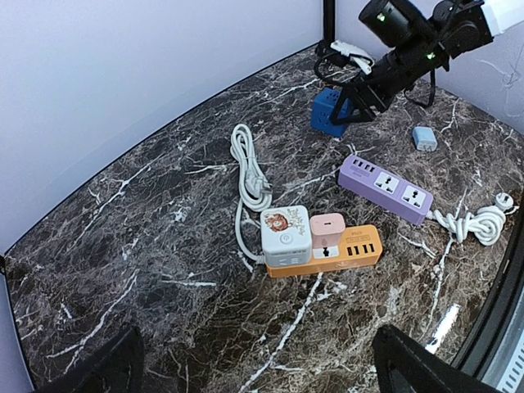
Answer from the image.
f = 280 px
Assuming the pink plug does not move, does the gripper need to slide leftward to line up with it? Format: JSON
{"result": false}
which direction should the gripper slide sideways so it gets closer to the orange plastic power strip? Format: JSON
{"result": "right"}
